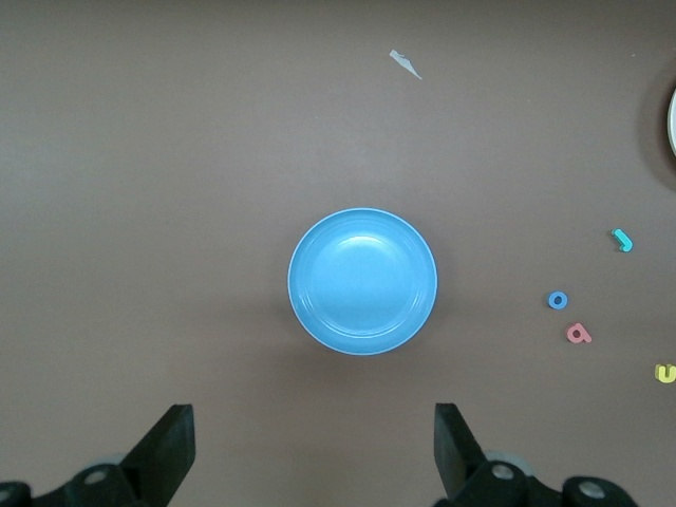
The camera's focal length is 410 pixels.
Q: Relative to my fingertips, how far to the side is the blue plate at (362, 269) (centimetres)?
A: Right: 3.9 centimetres
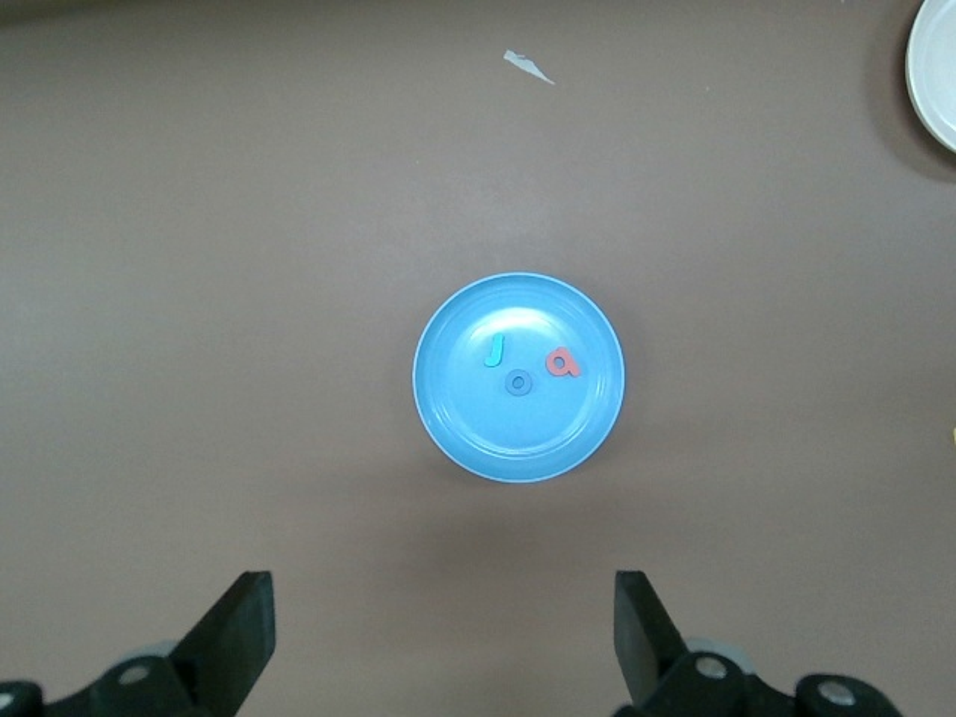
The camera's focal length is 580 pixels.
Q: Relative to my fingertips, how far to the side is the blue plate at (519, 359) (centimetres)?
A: Right: 4.4 centimetres
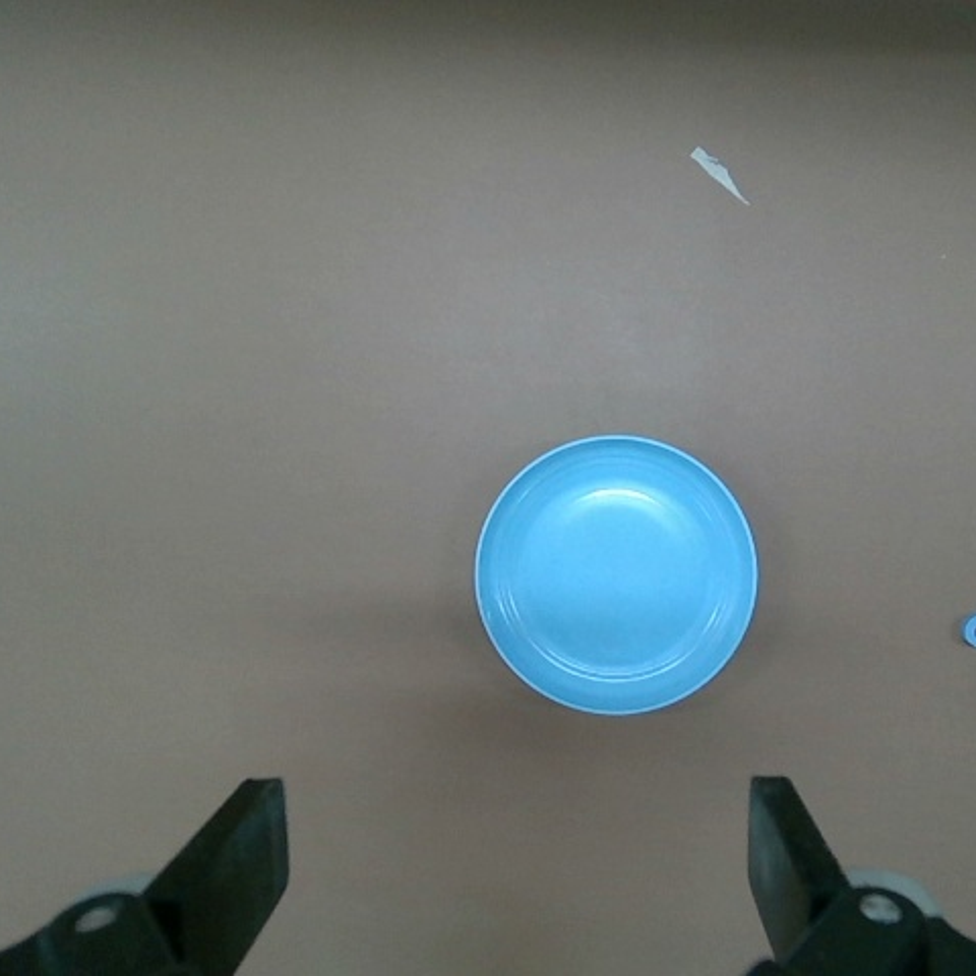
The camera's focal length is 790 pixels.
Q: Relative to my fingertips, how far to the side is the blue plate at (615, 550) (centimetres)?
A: Right: 4.2 centimetres
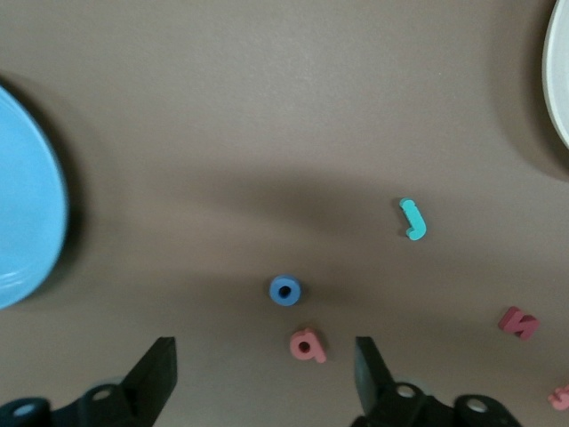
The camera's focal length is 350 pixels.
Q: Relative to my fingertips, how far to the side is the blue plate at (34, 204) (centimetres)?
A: Left: 18.5 centimetres
